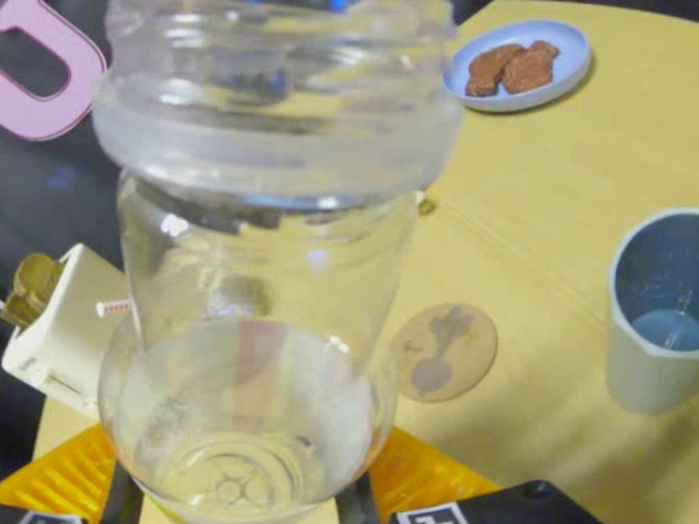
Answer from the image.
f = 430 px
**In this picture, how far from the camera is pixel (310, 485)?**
9.0 cm

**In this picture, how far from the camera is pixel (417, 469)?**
10.7 cm

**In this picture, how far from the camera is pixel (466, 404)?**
25.4 cm

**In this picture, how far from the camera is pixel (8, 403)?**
59.8 cm

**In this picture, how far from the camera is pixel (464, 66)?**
51.0 cm

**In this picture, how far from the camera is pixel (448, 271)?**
33.7 cm

